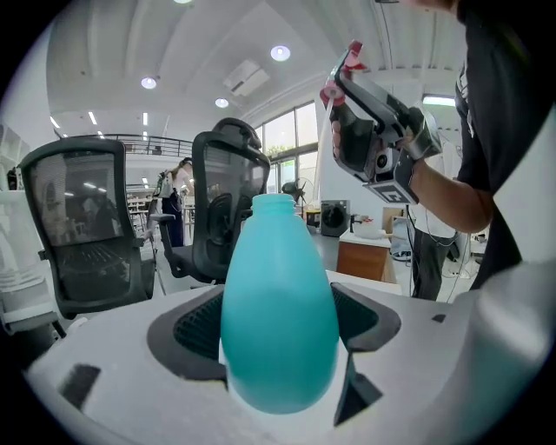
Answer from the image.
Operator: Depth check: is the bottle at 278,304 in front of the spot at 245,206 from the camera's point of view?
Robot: Yes
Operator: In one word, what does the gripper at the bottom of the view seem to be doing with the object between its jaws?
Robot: Grasping
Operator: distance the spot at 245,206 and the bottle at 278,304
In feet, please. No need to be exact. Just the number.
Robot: 2
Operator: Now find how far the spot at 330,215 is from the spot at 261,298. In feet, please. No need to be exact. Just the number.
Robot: 10
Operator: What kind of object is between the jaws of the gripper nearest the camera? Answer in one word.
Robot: Bottle
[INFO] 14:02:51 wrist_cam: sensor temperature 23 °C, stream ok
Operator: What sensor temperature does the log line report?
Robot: The log reports a sensor temperature of 23 °C.
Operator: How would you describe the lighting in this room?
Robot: Bright and even
